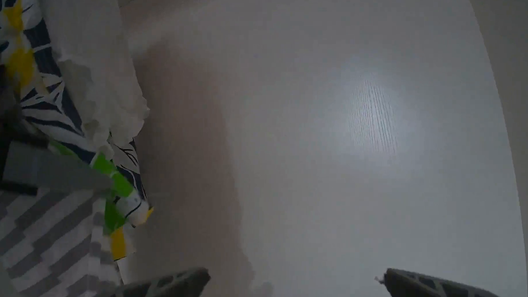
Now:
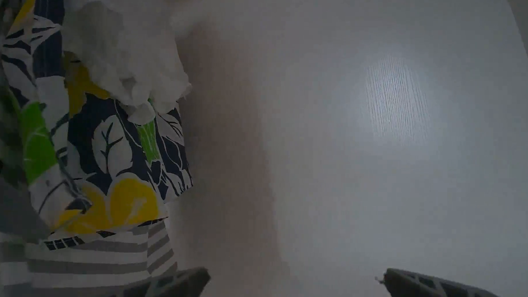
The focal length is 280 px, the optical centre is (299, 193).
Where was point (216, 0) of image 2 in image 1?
[183, 18]
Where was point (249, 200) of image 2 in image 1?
[211, 229]
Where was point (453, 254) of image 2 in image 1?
hidden
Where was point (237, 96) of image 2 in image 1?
[201, 121]
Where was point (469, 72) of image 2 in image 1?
[437, 106]
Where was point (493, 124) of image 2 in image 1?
[460, 159]
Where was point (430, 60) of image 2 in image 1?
[397, 92]
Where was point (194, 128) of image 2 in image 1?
[157, 152]
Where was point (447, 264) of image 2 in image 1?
hidden
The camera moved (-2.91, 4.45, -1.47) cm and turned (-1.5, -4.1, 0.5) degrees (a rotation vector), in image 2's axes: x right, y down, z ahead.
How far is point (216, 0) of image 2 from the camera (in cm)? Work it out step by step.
Match in image 1: (183, 18)
Lens distortion: too large to triangulate
Depth by eye ≈ 60.6 cm
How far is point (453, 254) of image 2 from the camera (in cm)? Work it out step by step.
Match in image 1: hidden, so can't triangulate
Depth by eye ≈ 42.9 cm
